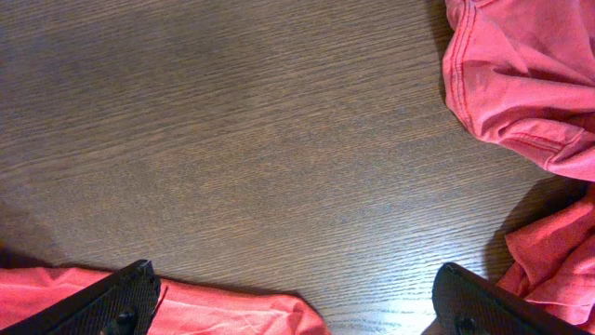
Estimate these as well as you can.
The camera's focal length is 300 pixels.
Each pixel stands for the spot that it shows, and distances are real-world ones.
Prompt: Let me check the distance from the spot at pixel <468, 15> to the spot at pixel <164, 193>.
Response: approximately 239 millimetres

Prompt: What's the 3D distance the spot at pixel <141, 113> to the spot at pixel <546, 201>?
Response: approximately 304 millimetres

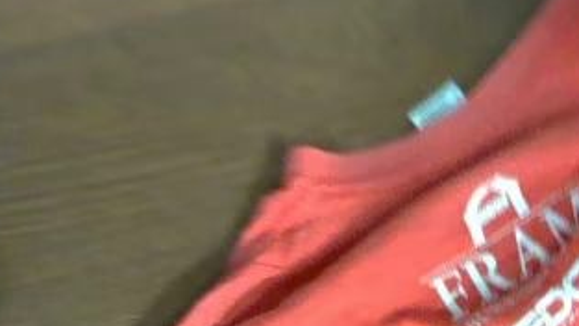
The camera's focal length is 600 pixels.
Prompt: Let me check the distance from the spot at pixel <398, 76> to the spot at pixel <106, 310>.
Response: approximately 200 millimetres

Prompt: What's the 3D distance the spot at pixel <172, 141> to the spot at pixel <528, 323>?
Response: approximately 203 millimetres

